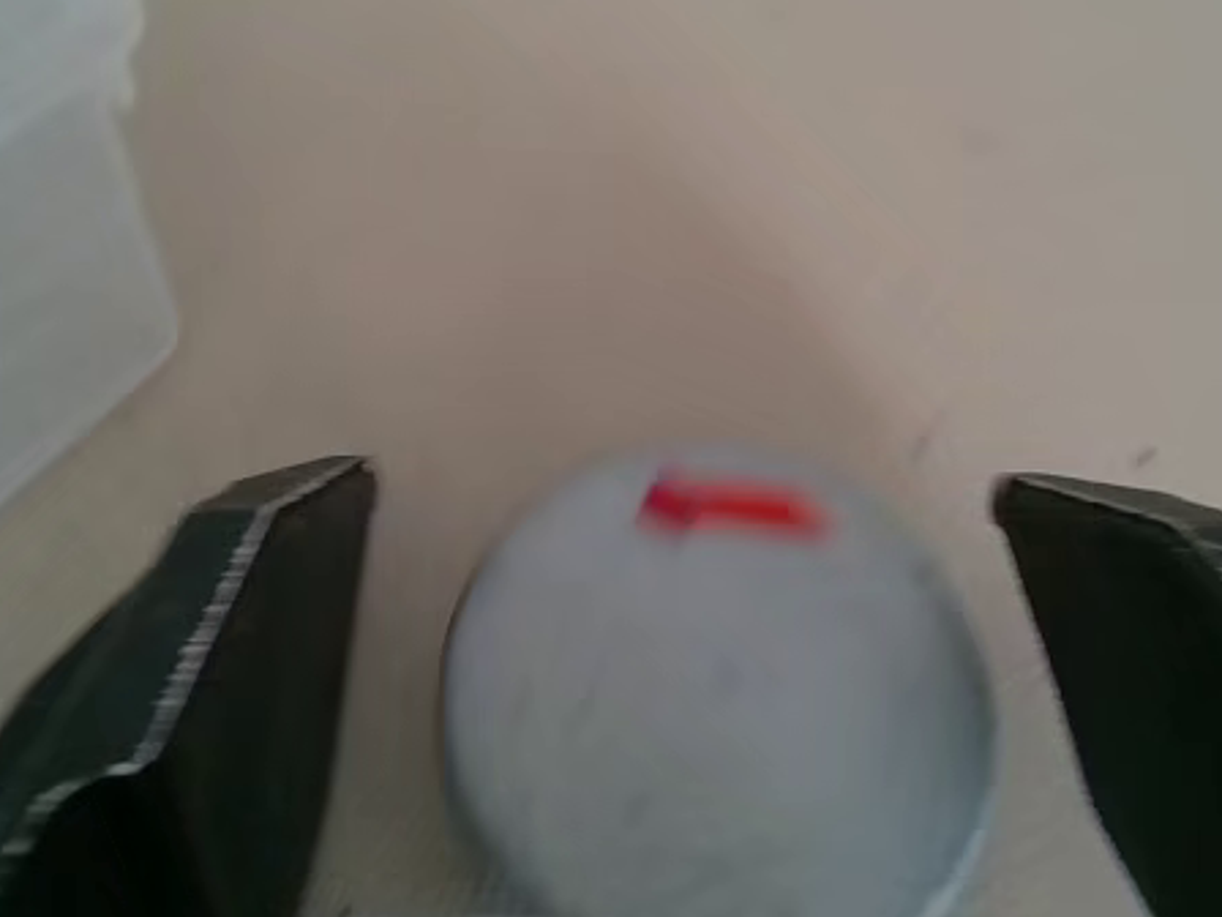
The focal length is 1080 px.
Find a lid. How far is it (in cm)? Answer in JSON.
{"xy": [718, 691], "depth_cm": 8.2}
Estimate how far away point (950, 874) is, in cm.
8.0
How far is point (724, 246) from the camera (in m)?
0.164
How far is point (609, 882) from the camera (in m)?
0.075
